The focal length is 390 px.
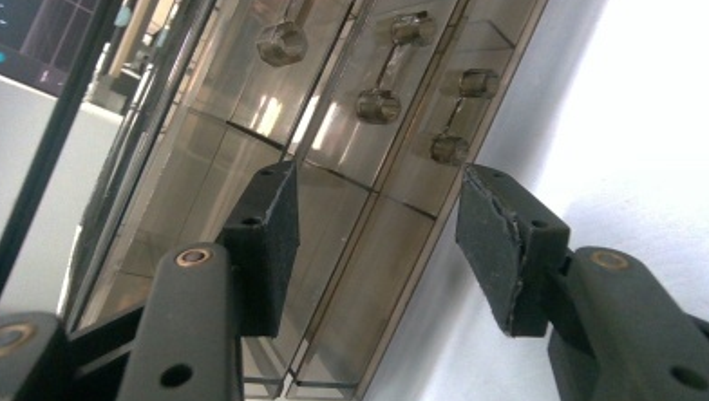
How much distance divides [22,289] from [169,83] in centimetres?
166.1

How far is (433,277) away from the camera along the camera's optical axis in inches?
5.95

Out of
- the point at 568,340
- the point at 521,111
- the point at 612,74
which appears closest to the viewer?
the point at 568,340

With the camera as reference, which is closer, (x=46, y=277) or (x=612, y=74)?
(x=612, y=74)

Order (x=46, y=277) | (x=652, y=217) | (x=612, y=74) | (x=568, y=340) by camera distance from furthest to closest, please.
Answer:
(x=46, y=277), (x=612, y=74), (x=652, y=217), (x=568, y=340)

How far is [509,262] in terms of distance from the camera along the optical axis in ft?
0.266

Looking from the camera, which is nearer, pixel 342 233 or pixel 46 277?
pixel 342 233

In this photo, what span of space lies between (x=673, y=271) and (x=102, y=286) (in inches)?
5.52

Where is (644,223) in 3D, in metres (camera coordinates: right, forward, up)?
(0.078, 0.104, -0.006)

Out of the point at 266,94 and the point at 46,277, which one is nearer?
the point at 266,94

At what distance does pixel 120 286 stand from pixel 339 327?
74 mm

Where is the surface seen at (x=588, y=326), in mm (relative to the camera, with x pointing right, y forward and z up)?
(38, 63, -20)

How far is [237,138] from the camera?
10.5 centimetres

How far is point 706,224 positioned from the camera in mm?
95

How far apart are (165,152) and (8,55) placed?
4.526 ft

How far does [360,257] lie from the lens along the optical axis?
13.9 cm

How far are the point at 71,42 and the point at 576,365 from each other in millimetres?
1460

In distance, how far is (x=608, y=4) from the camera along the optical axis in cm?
13.3

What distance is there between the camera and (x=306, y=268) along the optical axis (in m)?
0.129

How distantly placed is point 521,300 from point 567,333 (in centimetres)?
1.1

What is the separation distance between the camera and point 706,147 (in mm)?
100

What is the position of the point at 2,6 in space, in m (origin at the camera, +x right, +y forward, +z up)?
(-0.924, 1.034, 0.511)

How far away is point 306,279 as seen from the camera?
0.129 metres
